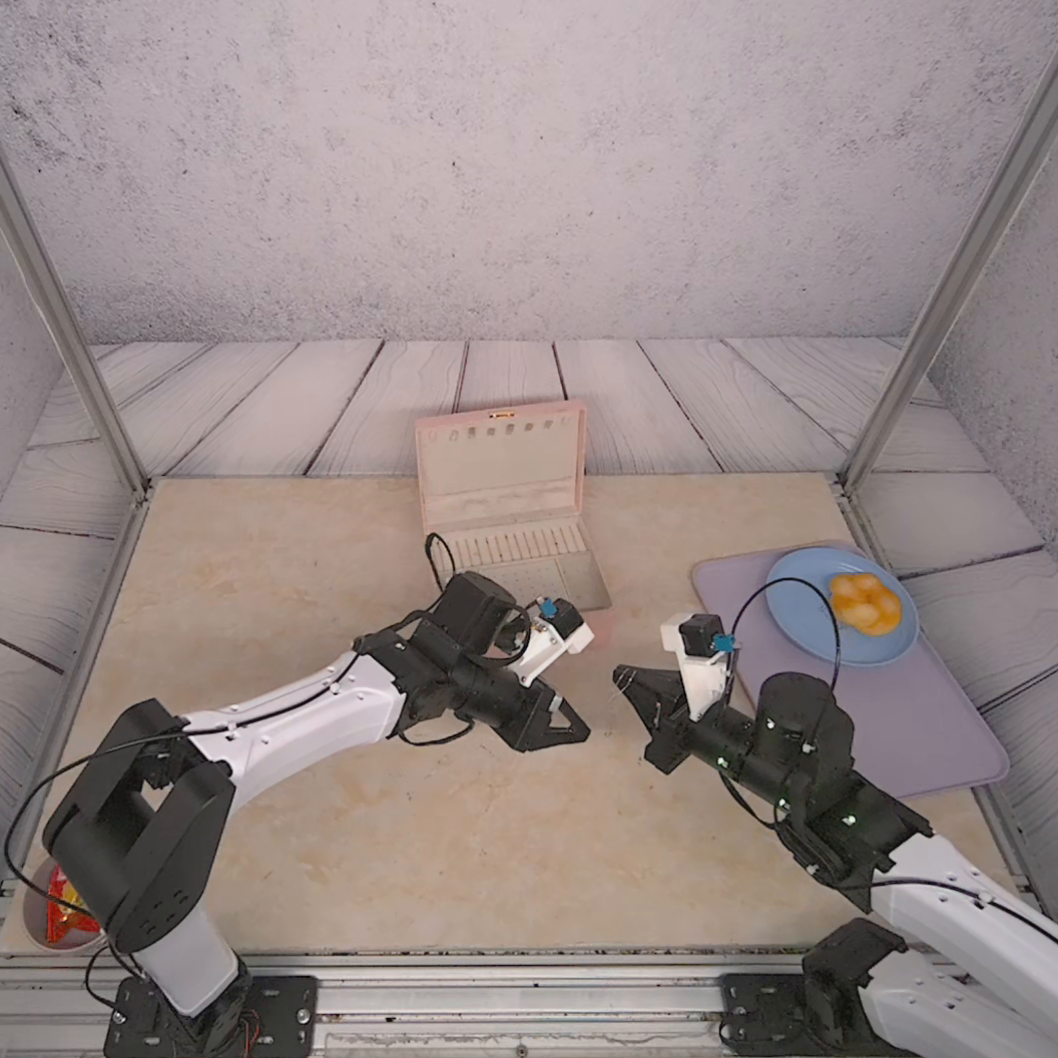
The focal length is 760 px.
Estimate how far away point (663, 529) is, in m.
1.178
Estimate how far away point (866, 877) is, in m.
0.558
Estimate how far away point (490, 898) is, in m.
0.822
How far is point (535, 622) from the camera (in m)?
0.753
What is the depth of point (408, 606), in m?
1.074
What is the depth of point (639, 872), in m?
0.840
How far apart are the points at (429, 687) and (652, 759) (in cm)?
23.1
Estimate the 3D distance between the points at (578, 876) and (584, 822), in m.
0.061
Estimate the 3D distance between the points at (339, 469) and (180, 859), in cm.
87.2
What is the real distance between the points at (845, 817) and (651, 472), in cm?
75.1
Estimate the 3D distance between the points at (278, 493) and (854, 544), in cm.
90.3
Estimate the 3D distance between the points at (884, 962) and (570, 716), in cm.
32.7
